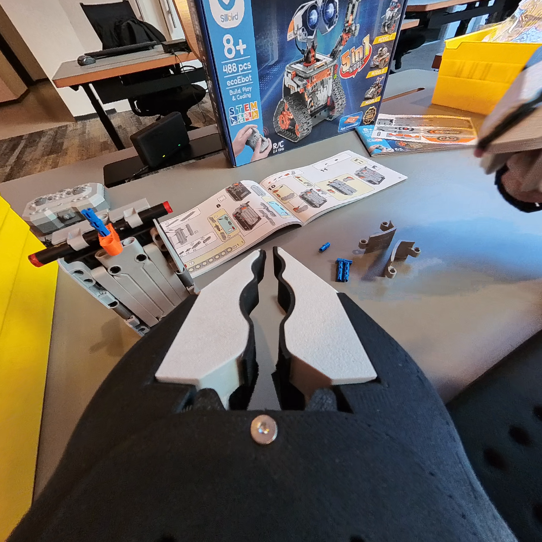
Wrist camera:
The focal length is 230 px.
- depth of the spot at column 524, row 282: 20.9 cm
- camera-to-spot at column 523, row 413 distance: 13.2 cm
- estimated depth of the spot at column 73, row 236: 13.2 cm
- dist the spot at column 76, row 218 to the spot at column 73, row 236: 26.8 cm
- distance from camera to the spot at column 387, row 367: 6.7 cm
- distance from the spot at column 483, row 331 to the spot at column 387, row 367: 18.3 cm
